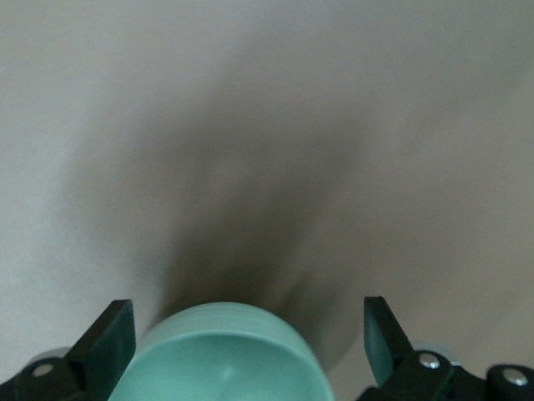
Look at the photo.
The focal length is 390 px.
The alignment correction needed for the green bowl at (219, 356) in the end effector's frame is 0.023m to the left and 0.064m down.
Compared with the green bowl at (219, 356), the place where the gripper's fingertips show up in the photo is higher.
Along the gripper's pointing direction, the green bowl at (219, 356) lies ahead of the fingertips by 0.060m.
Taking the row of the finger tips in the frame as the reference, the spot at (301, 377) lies below it.
